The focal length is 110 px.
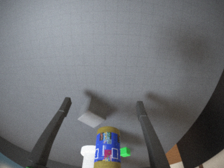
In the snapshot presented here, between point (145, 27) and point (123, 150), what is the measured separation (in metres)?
0.317

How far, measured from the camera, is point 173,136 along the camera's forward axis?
26.8 cm

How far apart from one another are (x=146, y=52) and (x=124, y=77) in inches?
1.87

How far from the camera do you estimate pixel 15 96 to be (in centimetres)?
18.9

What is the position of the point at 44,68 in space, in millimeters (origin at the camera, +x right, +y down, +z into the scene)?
(-108, -23, 149)

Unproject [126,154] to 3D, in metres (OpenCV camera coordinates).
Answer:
(0.042, 0.211, 0.272)

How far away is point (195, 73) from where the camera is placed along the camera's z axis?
148mm

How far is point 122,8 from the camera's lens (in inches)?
4.06

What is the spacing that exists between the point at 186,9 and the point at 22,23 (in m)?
0.238

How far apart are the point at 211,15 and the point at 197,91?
0.147 meters

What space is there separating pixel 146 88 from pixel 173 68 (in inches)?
2.14

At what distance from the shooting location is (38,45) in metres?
0.127

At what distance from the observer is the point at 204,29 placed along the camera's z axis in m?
0.105

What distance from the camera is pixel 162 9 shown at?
0.100 meters

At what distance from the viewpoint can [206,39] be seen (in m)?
0.113

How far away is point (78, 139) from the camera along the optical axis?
0.268 m

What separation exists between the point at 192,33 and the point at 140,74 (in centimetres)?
10.3

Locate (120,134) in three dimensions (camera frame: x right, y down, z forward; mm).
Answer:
(21, 125, 244)
